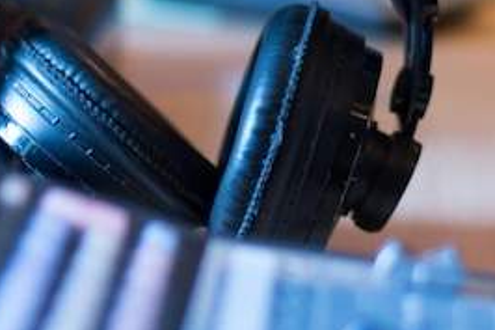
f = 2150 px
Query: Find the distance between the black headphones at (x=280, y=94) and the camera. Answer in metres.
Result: approx. 0.71 m
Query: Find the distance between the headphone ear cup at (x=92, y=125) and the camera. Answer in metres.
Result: approx. 0.71 m
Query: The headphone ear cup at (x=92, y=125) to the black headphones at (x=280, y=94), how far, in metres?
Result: approx. 0.06 m
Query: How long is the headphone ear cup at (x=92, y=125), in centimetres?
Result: approx. 8 cm
